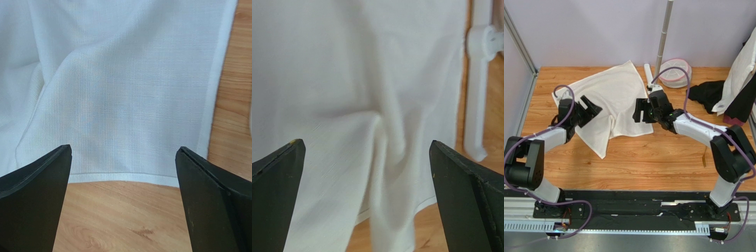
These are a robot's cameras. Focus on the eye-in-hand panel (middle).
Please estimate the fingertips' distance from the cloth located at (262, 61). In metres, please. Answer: 0.106 meters
